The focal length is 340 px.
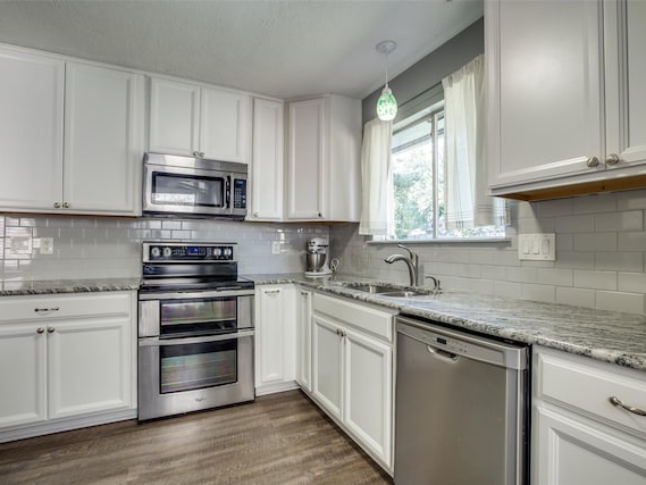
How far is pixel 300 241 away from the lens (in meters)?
3.34

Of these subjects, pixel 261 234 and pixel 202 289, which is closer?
pixel 202 289

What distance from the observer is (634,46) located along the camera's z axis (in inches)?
40.8

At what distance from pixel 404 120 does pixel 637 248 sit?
1.64 metres

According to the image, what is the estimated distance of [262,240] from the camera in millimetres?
3173

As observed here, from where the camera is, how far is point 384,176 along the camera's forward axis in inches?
104

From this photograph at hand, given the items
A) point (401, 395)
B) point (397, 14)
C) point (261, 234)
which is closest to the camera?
point (401, 395)

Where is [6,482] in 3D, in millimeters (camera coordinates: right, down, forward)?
(-1538, 1163, 1667)

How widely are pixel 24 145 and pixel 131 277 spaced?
1.09 metres

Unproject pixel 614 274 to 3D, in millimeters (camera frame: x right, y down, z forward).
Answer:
(1135, 124, 1323)

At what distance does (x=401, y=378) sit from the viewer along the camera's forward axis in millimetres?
1491

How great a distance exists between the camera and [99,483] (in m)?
1.66

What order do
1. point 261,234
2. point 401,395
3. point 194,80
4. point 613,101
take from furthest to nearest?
point 261,234 > point 194,80 > point 401,395 > point 613,101

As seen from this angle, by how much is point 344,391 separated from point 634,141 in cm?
170

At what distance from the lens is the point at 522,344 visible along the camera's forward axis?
3.47ft

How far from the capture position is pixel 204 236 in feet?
9.62

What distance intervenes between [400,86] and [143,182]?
1.96m

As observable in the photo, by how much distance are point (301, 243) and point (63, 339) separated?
195 centimetres

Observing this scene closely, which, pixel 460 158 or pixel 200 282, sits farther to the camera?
pixel 200 282

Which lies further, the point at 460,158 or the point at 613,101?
the point at 460,158

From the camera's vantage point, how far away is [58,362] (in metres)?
2.06

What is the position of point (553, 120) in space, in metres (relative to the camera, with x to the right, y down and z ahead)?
(0.84, -0.45, 1.25)

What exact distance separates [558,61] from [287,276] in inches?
90.0
